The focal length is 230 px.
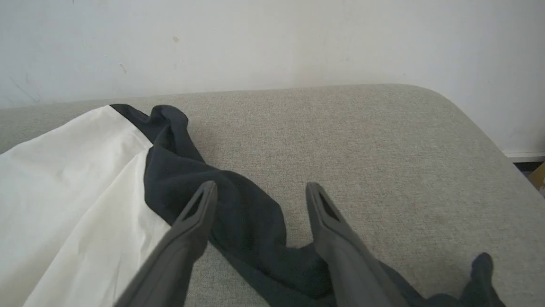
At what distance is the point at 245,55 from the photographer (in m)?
0.440

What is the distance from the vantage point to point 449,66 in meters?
0.464

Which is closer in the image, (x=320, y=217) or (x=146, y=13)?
(x=320, y=217)

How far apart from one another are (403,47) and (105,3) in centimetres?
52.1

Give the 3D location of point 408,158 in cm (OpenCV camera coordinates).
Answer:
(13.9, 0.5, 24.7)

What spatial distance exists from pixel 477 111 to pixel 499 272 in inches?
20.33

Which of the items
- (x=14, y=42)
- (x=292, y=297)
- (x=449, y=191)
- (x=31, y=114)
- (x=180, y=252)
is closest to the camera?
(x=180, y=252)

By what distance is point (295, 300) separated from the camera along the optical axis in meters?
0.141

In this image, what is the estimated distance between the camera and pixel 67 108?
34.4 centimetres

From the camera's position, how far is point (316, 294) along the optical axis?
0.143 metres

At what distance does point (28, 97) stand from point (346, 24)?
696 mm

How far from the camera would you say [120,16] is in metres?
0.384

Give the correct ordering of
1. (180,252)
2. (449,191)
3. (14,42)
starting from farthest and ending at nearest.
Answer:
(14,42)
(449,191)
(180,252)

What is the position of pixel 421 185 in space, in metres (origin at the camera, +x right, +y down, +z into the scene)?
(0.137, 0.030, 0.221)

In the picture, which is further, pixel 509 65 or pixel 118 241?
pixel 509 65

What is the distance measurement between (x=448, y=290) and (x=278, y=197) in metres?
0.136

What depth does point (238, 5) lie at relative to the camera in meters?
0.380

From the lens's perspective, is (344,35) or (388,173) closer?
(388,173)

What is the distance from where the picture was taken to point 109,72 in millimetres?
457

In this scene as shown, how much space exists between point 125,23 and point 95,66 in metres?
0.124

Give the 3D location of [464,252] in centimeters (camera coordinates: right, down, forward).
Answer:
(14.4, 7.5, 17.7)

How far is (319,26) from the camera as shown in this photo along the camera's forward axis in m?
0.407

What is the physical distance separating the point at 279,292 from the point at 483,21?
1.779ft
